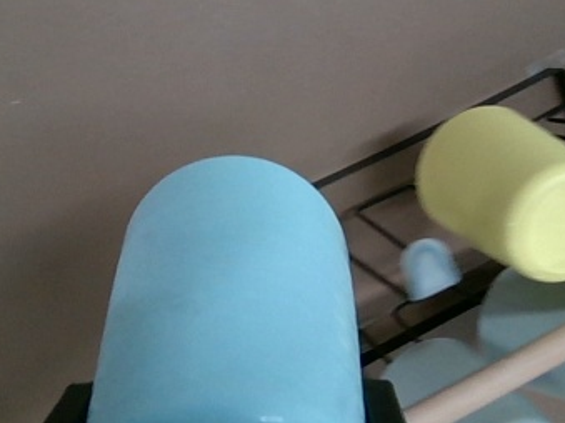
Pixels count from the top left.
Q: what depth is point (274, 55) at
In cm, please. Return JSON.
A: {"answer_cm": 39.9}
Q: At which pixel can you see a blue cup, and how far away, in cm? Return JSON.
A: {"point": [225, 377], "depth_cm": 12.0}
